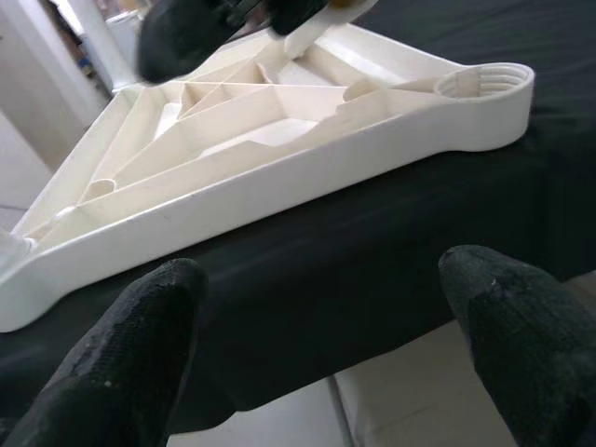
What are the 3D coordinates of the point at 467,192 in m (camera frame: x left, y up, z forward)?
(-0.098, 0.021, 0.231)

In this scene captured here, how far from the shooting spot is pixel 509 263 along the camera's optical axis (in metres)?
0.081

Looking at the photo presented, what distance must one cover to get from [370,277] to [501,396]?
0.164 m

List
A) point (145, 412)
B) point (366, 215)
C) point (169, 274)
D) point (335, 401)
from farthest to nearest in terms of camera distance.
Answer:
point (335, 401) → point (366, 215) → point (169, 274) → point (145, 412)

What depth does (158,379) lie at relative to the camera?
6.7 centimetres

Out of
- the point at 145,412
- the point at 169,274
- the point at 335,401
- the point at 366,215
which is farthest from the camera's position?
the point at 335,401

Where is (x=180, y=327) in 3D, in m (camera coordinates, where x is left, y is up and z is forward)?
(0.025, -0.020, 0.077)

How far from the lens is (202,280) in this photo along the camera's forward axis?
9.5 centimetres

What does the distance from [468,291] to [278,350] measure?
193 millimetres

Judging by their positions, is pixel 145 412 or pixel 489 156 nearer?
pixel 145 412

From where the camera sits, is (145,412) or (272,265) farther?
(272,265)

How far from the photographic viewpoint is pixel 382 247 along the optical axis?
0.773 feet

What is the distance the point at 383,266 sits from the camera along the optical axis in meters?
0.236

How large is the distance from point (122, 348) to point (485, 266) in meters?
0.073

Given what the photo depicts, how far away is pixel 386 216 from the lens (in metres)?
0.235

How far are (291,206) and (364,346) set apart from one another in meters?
0.109

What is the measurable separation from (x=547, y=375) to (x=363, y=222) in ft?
0.585

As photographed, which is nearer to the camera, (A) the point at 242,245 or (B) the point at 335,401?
(A) the point at 242,245

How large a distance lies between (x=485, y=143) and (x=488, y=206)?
0.040m

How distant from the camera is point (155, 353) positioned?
68 millimetres

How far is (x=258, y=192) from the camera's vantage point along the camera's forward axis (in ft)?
0.799

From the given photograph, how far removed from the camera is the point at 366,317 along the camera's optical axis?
0.251m

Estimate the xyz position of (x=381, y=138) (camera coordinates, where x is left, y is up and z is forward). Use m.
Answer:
(-0.046, 0.054, 0.233)
